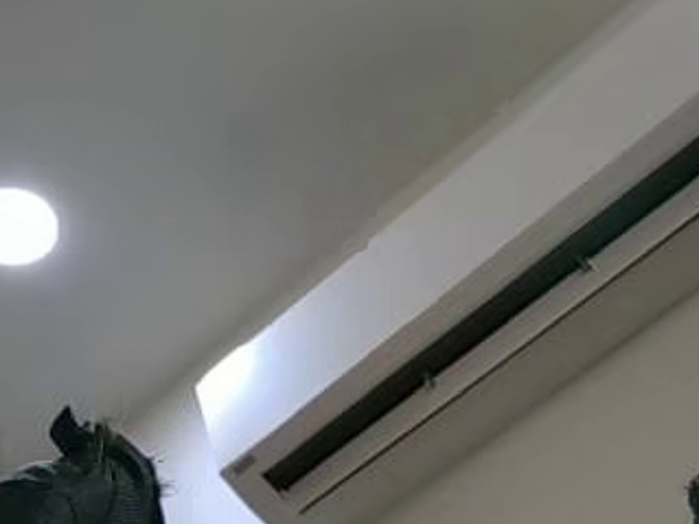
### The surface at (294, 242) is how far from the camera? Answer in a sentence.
The depth at the surface at (294, 242) is 1072 mm.

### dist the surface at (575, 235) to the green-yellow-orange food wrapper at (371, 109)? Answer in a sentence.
I'd need a view that shows the green-yellow-orange food wrapper, and this one doesn't.

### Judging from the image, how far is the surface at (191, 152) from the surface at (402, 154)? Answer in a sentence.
distance from the surface at (191, 152) to the surface at (402, 154) is roughly 248 mm

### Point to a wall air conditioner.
(568, 251)

